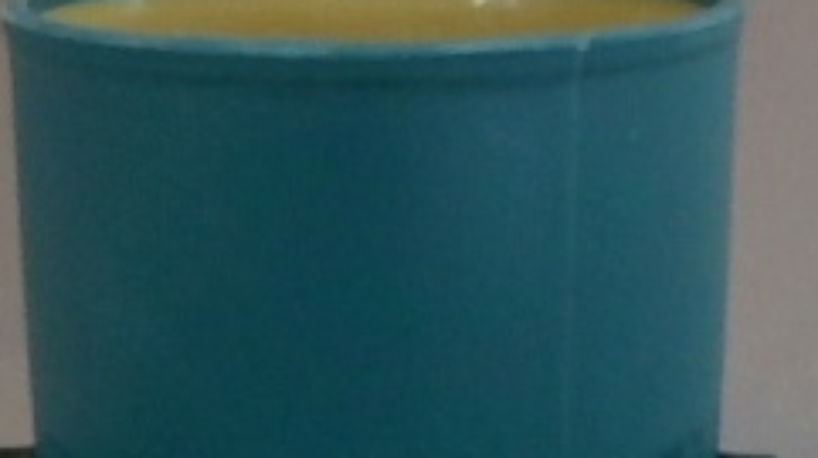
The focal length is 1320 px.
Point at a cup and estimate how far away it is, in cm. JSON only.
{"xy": [381, 344], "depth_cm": 11.4}
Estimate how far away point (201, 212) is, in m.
0.11
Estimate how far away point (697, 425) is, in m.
0.14
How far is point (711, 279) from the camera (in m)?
0.14
